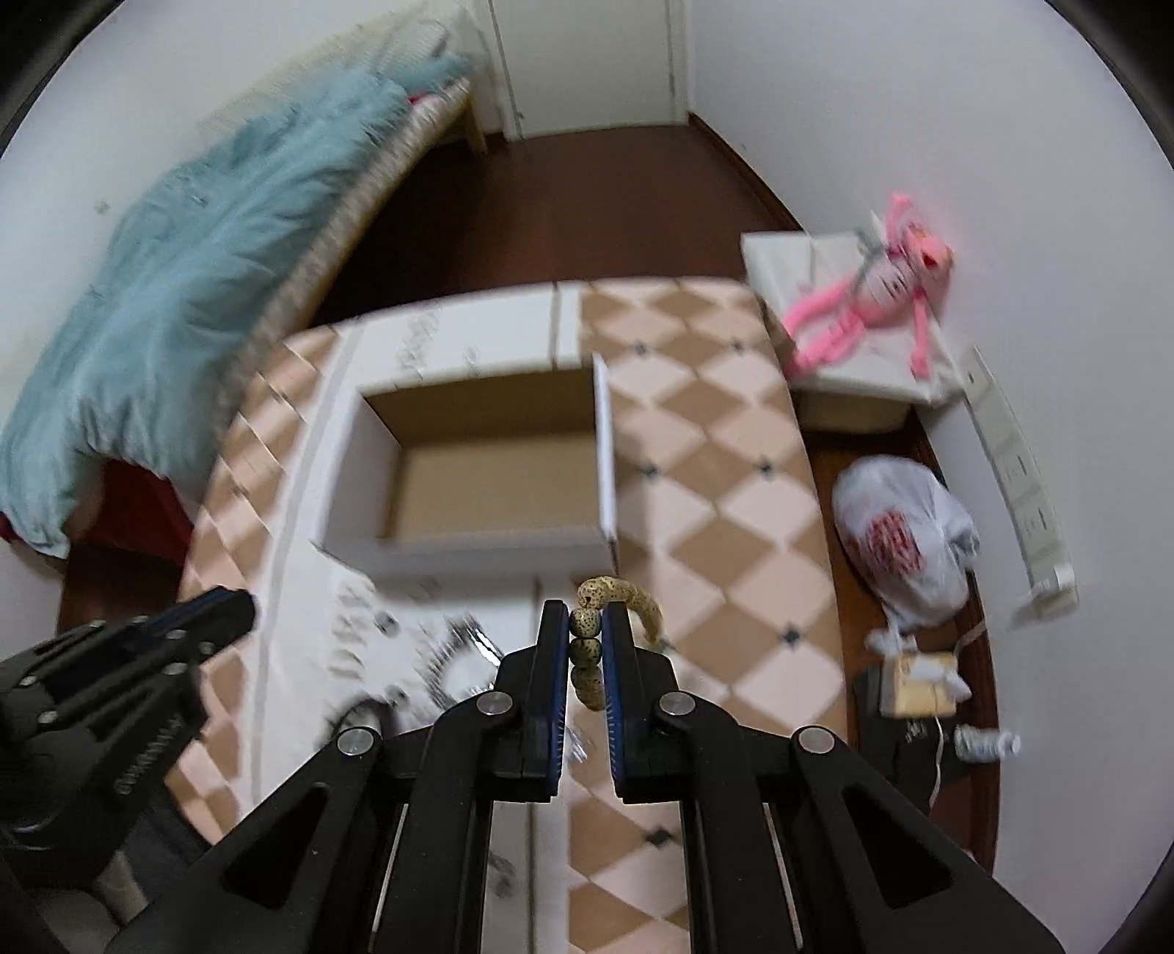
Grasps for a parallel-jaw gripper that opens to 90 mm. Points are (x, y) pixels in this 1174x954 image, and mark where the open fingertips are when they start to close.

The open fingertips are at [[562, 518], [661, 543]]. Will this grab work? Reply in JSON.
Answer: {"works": true}

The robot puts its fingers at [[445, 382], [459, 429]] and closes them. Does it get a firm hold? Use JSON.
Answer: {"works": true}

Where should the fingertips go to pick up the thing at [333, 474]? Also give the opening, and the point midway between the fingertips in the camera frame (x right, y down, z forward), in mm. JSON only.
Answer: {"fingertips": [[574, 461], [639, 456]], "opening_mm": 40, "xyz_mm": [14, -24, 275]}

